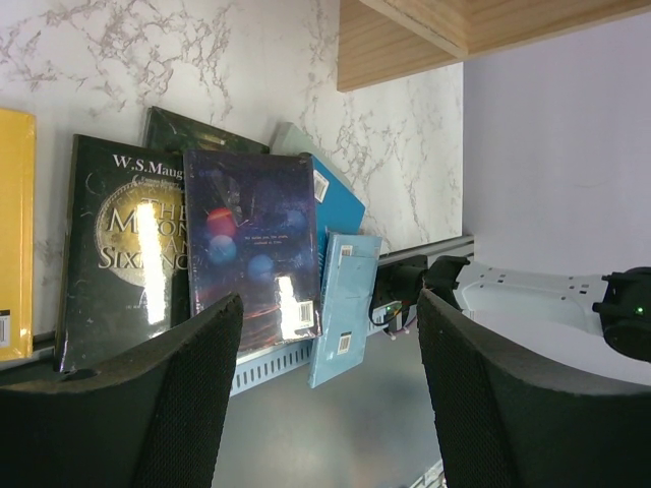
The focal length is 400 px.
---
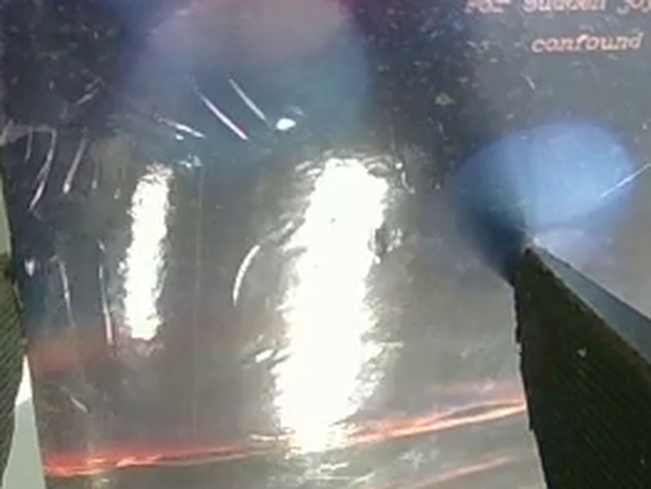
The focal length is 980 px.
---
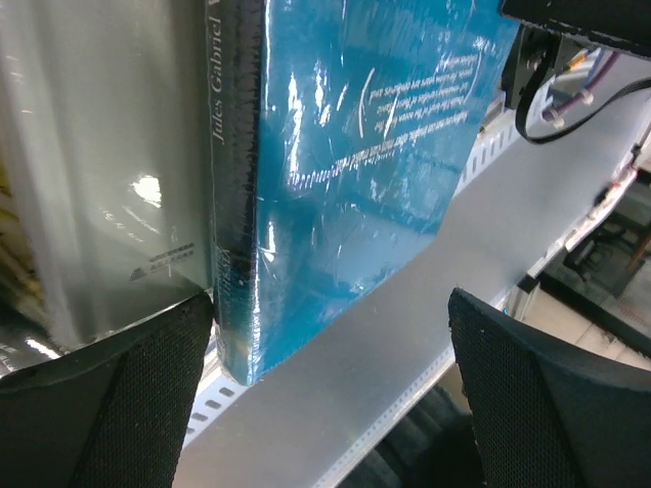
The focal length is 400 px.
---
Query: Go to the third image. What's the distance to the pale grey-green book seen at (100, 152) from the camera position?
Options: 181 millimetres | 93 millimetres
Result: 93 millimetres
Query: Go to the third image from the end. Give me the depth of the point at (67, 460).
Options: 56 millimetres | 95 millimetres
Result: 56 millimetres
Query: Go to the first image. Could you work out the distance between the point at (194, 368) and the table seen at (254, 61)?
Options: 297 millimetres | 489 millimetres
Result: 489 millimetres
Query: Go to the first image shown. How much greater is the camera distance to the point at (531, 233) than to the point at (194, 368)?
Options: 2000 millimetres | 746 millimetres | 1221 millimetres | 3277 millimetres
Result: 746 millimetres
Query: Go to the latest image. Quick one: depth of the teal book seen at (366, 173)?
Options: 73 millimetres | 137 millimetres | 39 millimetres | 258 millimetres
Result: 137 millimetres
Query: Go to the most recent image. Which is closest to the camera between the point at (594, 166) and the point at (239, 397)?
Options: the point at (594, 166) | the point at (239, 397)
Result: the point at (239, 397)
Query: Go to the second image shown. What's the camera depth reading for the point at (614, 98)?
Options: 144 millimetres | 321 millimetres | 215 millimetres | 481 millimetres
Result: 144 millimetres
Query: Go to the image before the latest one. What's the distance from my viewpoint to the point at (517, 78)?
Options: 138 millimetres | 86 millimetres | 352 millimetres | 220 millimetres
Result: 138 millimetres
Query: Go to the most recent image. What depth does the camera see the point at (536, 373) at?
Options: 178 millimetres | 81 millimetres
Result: 81 millimetres
